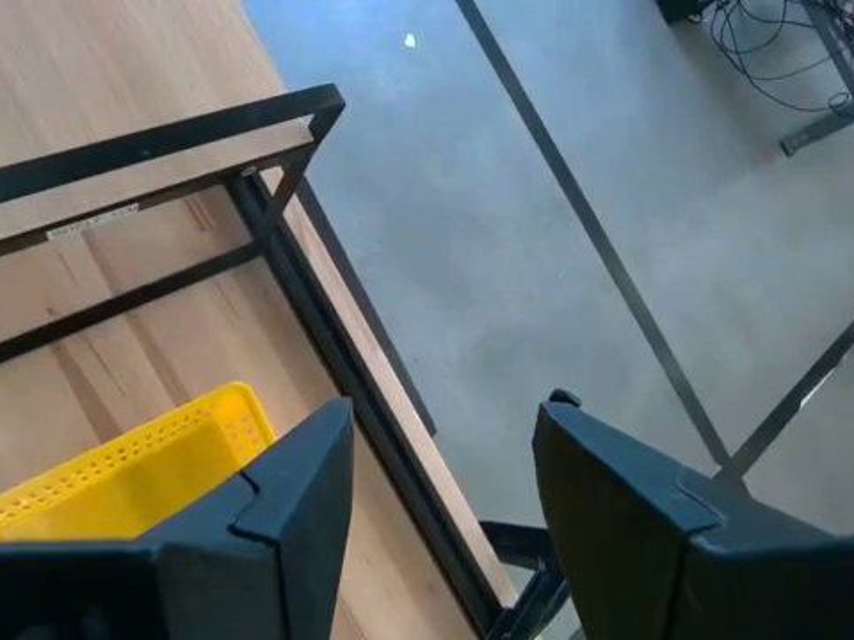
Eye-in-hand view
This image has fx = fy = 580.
How far would the fingers have to move in a straight line to touch the yellow basket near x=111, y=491 (cm)? -> 28.2
